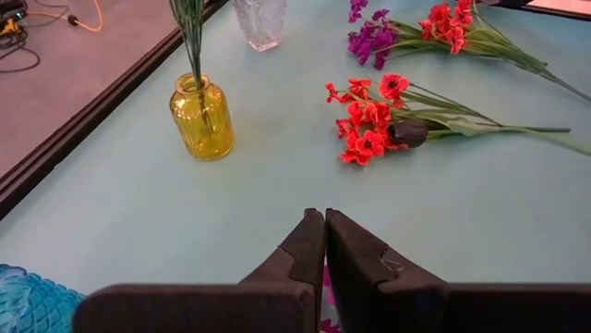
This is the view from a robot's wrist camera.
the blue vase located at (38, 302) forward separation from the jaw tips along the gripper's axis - 4.4 cm.
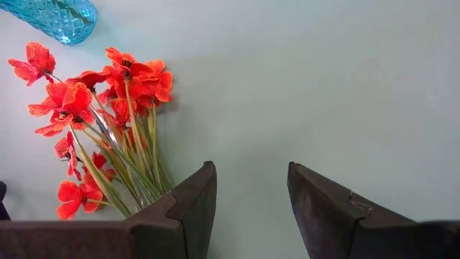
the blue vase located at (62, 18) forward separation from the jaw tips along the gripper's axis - 15.0 cm.
